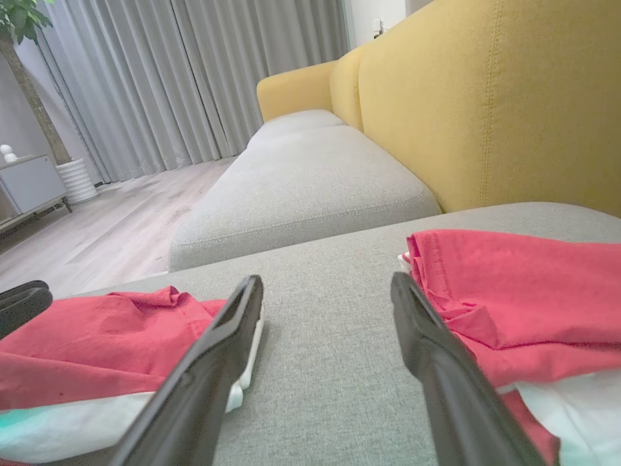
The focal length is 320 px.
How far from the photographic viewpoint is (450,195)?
0.61 meters

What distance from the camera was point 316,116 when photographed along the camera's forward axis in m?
2.11

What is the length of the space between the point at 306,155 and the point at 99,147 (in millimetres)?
3530

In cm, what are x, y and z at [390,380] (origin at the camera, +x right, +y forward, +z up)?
(5.0, 19.1, -9.3)

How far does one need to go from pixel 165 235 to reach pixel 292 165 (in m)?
1.12

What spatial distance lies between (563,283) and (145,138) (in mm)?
4019

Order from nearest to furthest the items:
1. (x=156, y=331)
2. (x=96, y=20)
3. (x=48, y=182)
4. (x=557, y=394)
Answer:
(x=557, y=394), (x=156, y=331), (x=48, y=182), (x=96, y=20)

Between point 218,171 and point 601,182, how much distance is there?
2.84 metres

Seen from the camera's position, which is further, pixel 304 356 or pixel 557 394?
pixel 304 356

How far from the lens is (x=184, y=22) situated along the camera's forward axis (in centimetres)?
319.7

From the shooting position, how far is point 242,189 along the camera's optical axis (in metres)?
0.76

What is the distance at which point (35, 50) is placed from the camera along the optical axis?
3166 millimetres

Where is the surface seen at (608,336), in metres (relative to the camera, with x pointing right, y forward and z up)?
(0.161, 0.157, -0.055)

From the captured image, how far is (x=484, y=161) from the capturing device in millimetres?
522

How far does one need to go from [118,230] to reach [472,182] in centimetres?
203.3

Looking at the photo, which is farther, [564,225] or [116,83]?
[116,83]

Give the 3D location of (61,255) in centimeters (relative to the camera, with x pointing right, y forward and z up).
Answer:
(-136.6, 176.7, -12.3)

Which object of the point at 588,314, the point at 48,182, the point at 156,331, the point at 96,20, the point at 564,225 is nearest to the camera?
the point at 588,314

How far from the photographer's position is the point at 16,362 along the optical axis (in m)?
0.19

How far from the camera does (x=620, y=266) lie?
20.0 centimetres

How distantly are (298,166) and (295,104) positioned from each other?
84.04 inches

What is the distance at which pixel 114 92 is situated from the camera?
338.2cm

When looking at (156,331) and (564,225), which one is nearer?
(156,331)
